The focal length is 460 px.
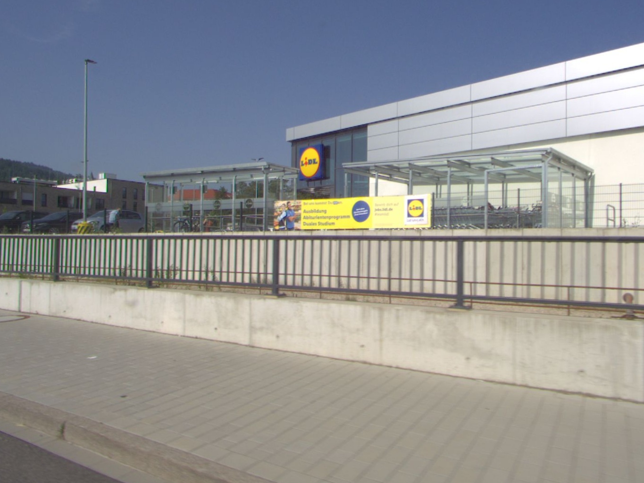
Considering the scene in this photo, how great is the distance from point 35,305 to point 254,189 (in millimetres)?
24636

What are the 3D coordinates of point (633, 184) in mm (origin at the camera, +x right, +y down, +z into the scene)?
(11630, -2033, 16302)

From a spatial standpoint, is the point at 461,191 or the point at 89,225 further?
the point at 89,225

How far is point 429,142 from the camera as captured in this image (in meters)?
22.5

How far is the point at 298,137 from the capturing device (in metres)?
29.4

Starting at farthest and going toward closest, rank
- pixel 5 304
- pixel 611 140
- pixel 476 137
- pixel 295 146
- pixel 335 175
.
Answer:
1. pixel 295 146
2. pixel 335 175
3. pixel 476 137
4. pixel 611 140
5. pixel 5 304

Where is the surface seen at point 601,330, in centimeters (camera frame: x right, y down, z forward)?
(543, 166, 856)

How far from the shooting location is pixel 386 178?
71.7ft

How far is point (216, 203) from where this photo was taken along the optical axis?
18.6 metres

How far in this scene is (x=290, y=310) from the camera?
5.75m

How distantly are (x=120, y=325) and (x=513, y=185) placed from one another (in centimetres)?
1709

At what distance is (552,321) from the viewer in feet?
29.7

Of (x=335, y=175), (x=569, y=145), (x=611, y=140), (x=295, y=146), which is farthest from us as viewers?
(x=295, y=146)

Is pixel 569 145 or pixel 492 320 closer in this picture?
pixel 492 320

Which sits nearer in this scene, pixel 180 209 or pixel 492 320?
pixel 492 320

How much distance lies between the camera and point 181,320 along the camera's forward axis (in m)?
6.76

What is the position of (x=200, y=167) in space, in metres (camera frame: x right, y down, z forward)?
(-4.89, -2.92, 19.33)

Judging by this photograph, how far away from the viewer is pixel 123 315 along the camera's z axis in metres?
7.47

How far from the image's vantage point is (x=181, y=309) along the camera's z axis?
6.77 metres

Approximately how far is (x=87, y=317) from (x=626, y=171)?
704 inches

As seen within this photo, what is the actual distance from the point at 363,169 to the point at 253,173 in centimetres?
510

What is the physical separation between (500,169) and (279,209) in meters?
8.98

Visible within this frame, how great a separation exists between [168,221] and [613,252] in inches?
644
